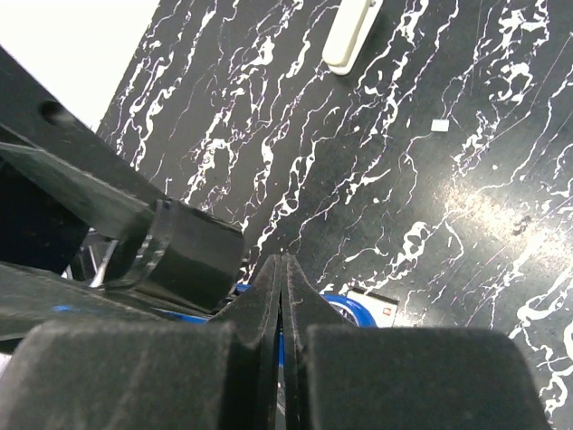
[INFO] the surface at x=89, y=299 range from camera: 10.2cm
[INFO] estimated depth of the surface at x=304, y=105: 46.0cm
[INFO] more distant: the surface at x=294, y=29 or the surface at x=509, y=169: the surface at x=294, y=29
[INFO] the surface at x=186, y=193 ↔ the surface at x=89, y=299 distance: 44.0cm
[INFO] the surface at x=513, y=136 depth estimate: 36.2cm
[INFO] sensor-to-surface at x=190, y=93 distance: 53.8cm
